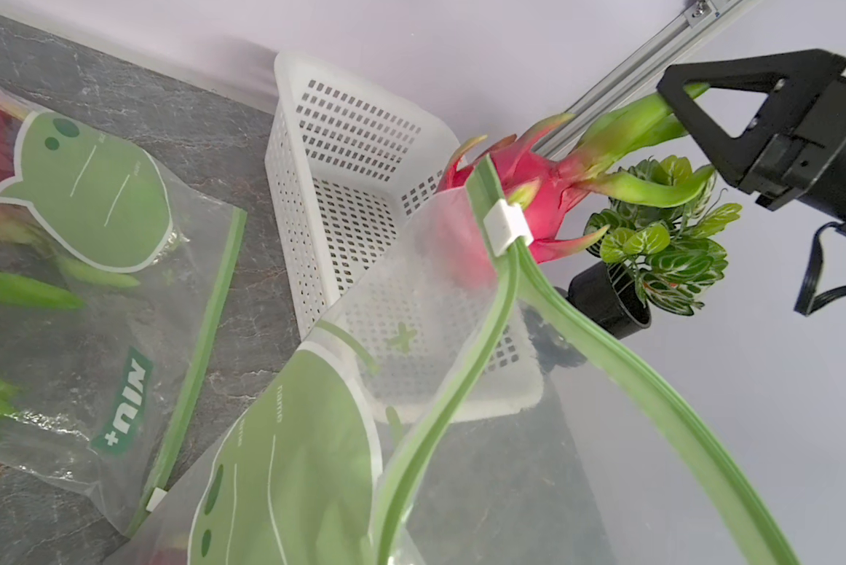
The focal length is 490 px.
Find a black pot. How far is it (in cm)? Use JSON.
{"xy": [603, 294], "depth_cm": 56.3}
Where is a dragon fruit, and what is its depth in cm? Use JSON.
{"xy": [588, 166], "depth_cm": 33.3}
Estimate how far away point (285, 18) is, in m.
0.536
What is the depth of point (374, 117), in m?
0.566
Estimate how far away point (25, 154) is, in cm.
28.8
